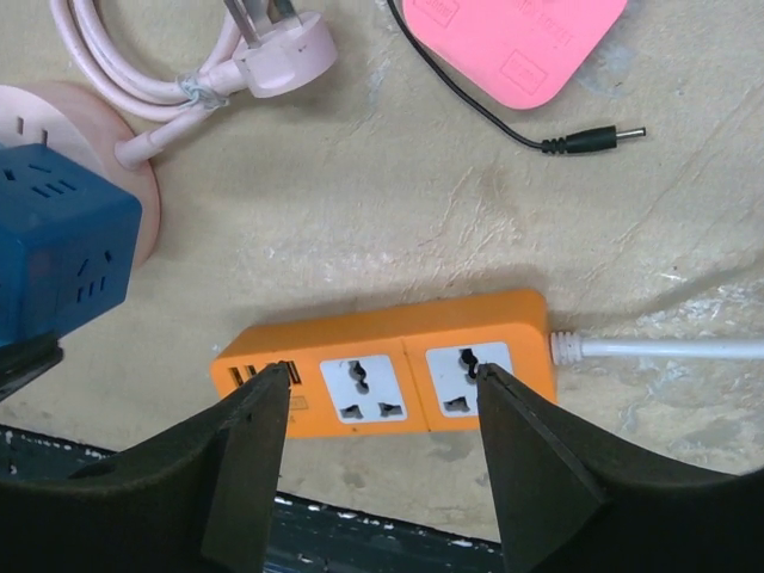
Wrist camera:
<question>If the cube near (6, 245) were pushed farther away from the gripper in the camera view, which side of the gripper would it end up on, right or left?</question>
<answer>left</answer>
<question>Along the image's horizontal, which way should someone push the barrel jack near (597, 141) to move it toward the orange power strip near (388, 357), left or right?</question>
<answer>left</answer>
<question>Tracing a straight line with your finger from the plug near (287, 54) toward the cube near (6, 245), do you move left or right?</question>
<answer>left</answer>
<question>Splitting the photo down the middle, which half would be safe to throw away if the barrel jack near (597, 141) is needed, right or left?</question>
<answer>left</answer>
